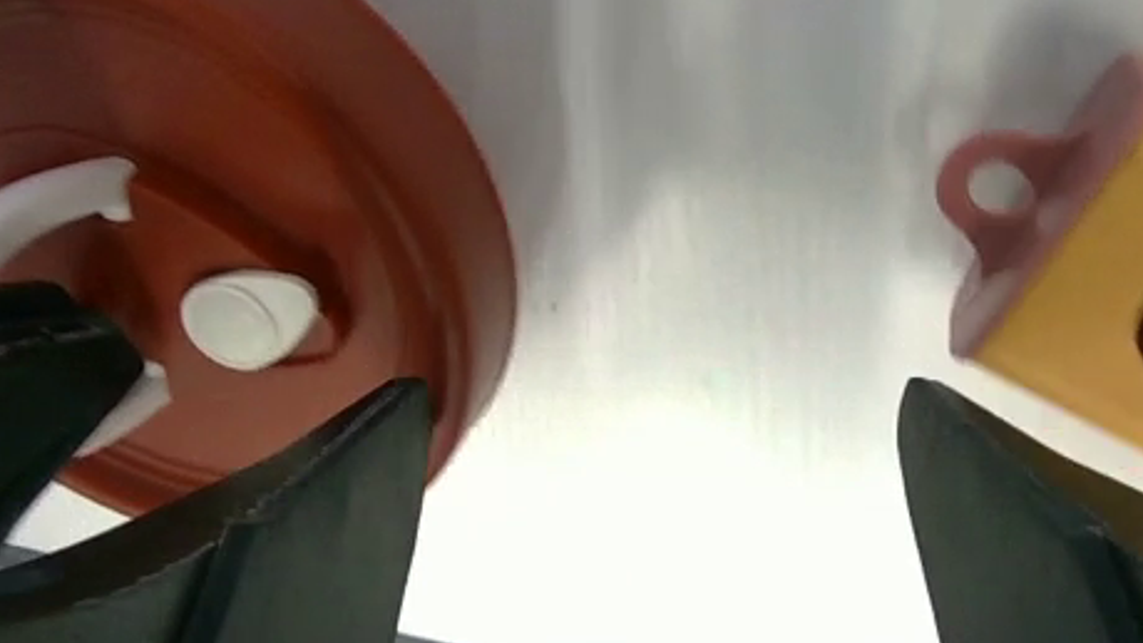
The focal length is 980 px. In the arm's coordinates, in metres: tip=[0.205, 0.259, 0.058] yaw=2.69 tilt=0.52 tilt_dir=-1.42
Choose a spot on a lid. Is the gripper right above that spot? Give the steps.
Lid: pixel (60, 26)
Where the gripper would land: (742, 276)
Gap right in the image ~ -0.087 m
Gap up in the image ~ 0.056 m
Image right, in the arm's axes = (cos(yaw), sin(yaw)) = (cos(2.69), sin(2.69)) = (-0.900, 0.436)
Image up, in the arm's axes = (-sin(yaw), cos(yaw)) = (-0.436, -0.900)
Move = gap right * image right + gap up * image up = -0.087 * (-0.900, 0.436) + 0.056 * (-0.436, -0.900) = (0.054, -0.088) m
Target = tip + move = (0.205, 0.259) + (0.054, -0.088) = (0.259, 0.171) m
Length of the move = sqrt(0.054**2 + (-0.088)**2) = 0.103 m
Lined up (within 0.02 m)? 0.103 >= 0.02, so no
